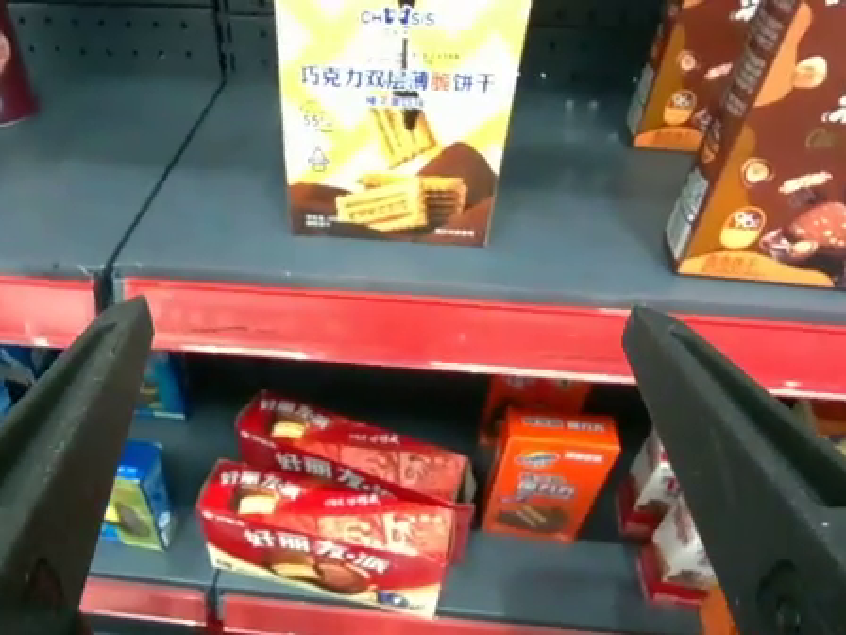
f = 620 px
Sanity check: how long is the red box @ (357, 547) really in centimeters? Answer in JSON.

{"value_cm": 23.8}

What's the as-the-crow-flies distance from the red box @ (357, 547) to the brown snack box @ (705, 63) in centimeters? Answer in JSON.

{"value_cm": 46.6}

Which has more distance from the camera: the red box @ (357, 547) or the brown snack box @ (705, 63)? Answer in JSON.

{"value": "red box"}

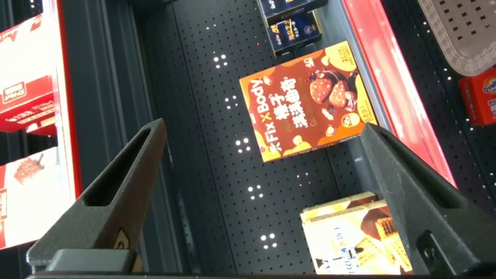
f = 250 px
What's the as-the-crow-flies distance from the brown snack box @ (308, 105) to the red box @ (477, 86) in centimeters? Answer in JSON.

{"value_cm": 38.1}

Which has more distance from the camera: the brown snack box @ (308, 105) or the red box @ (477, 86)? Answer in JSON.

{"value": "red box"}

